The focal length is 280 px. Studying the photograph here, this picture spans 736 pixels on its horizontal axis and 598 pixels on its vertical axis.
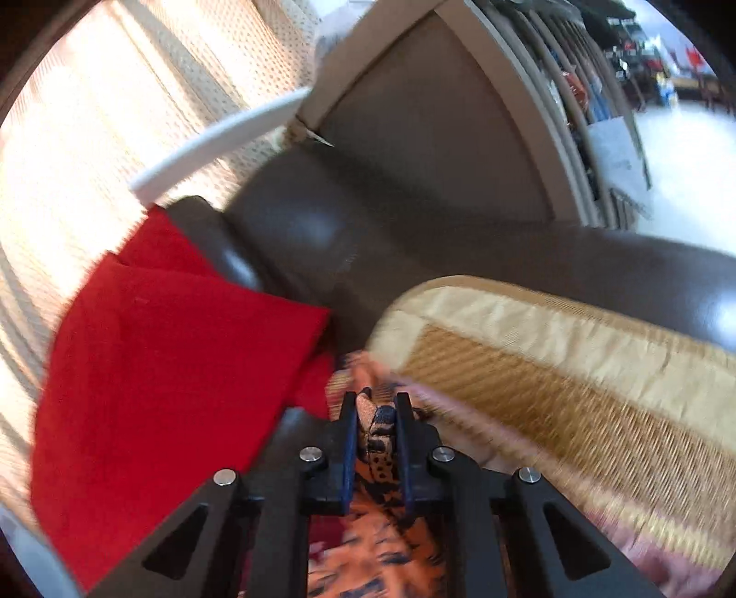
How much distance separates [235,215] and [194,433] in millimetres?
388

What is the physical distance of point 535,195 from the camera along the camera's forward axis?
11.09 inches

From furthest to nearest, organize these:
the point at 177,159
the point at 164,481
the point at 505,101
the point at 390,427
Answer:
the point at 177,159
the point at 164,481
the point at 505,101
the point at 390,427

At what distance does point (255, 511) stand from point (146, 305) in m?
0.387

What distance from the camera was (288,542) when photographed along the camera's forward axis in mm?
44

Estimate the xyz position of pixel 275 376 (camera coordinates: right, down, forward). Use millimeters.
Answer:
(-115, 63, 322)

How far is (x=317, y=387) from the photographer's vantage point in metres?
0.334

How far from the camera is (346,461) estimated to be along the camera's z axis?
77mm

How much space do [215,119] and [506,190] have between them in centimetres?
68.7

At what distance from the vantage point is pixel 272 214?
0.464 metres

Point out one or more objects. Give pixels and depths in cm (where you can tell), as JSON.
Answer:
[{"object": "dark sofa", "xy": [414, 239], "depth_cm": 40.1}, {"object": "woven mat", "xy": [543, 396]}, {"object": "red throw", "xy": [152, 350], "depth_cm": 30.8}]

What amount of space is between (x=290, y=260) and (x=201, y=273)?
0.148 metres

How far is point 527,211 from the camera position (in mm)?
306

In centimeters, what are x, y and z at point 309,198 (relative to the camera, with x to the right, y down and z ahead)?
(-11.5, -23.2, 48.0)

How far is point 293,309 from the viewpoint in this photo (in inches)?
14.30

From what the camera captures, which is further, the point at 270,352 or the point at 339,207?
the point at 339,207

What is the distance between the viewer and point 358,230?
0.458 meters

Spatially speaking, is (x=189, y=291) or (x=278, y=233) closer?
(x=189, y=291)
